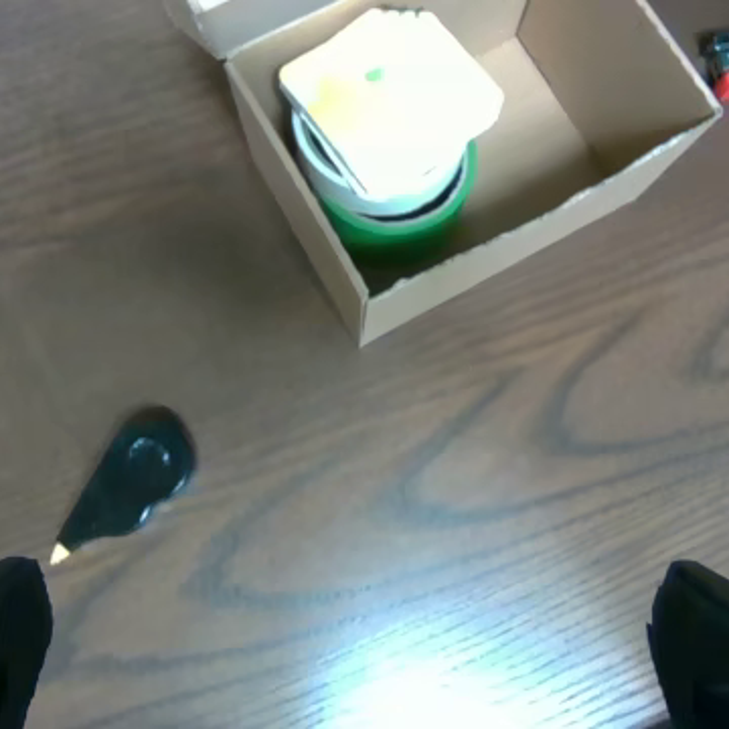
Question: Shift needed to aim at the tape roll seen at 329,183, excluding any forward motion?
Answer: You'd go 0.7 cm left and 1.3 cm up.

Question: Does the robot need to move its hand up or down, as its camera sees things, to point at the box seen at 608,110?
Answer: In the picture, up.

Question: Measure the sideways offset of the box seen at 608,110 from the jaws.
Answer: Looks like 14.9 cm right.

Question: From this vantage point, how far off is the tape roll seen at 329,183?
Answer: Maybe 31.3 cm.

